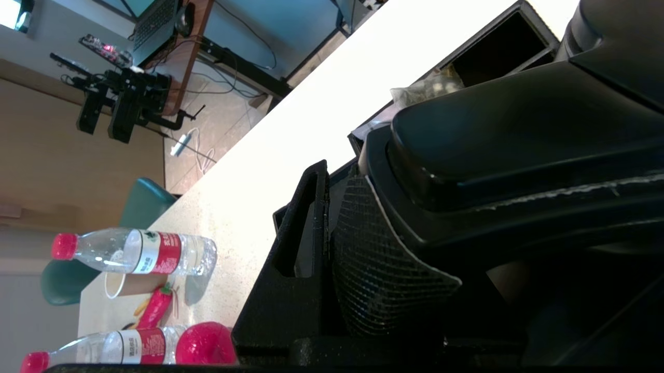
Of the two, the point at x=150, y=322 and the point at x=265, y=309, which is closest to the camera? Measured from the camera, the closer of the point at x=150, y=322 and the point at x=265, y=309 is the point at x=265, y=309.
Of the point at x=72, y=51 and the point at x=27, y=305, which has the smaller depth? Between the point at x=72, y=51 and the point at x=27, y=305, the lens is nearest to the point at x=27, y=305.
the depth at the point at x=8, y=42? (in feet) Round it. Looking through the camera, the point at x=8, y=42 is about 8 feet away.
Check whether the distance from the camera to the point at x=18, y=129 exceeds 10 feet. No.
In this picture, how far from the camera is the point at x=223, y=159? (in feet) Round it. The distance between the lens and the point at x=223, y=159 is 2 feet.
dist the point at x=18, y=129 to the point at x=265, y=309? (in feet) Round it. The actual distance between the point at x=18, y=129 and the point at x=265, y=309 is close to 9 feet.
